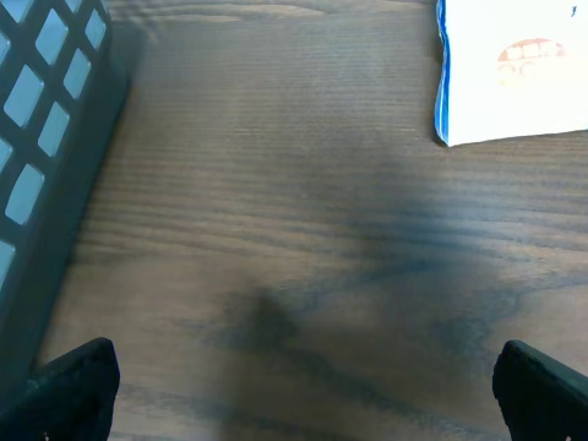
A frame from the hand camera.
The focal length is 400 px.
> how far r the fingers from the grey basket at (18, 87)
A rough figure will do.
161 mm.
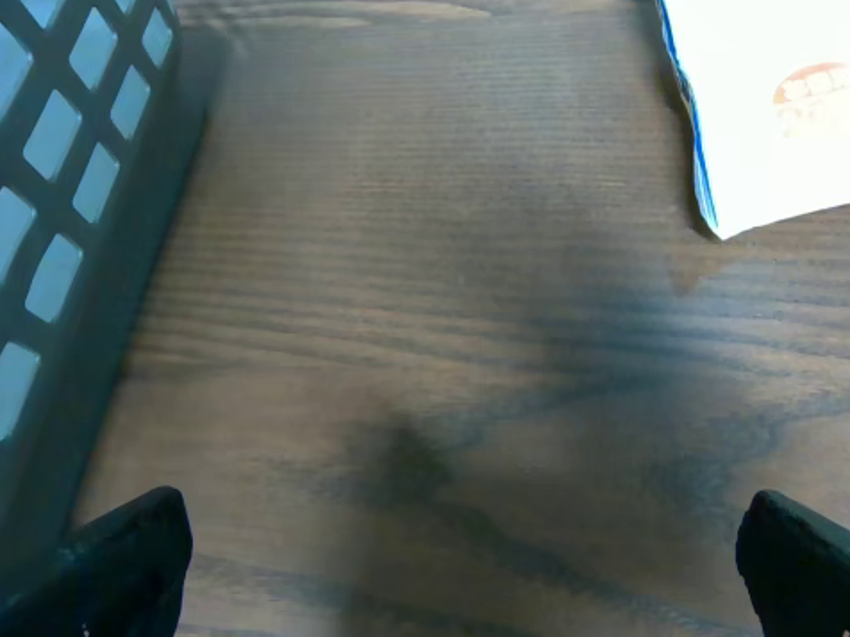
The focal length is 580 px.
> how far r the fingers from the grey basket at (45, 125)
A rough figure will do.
160 mm.
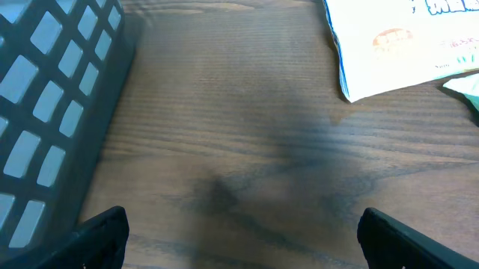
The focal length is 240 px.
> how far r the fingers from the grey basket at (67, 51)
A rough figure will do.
161 mm.
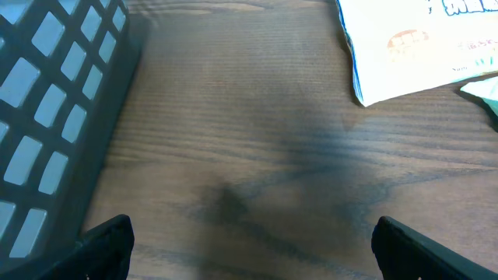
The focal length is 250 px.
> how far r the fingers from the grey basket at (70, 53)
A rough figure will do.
162 mm.
